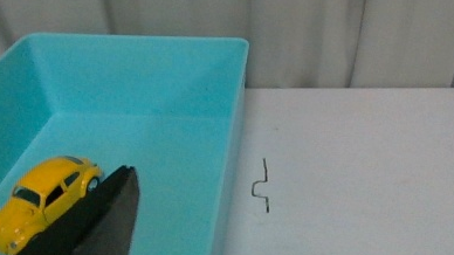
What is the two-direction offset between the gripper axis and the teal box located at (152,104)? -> Left 13.5cm, down 22.7cm
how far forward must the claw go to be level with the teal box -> 36.1cm
